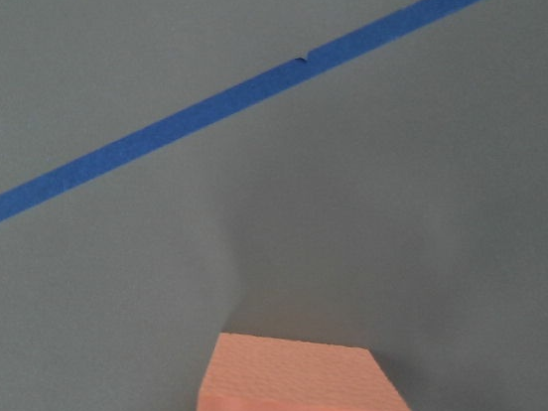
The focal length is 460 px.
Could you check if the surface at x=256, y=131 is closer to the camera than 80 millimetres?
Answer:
Nope.
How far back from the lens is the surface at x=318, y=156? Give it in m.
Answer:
0.189 metres.
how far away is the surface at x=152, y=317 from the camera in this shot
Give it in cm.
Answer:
18.8 centimetres.
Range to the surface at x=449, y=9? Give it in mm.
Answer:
190 millimetres.
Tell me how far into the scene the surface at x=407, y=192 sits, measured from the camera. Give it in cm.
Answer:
19.0 centimetres.
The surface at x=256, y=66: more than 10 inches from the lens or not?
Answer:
Nope.
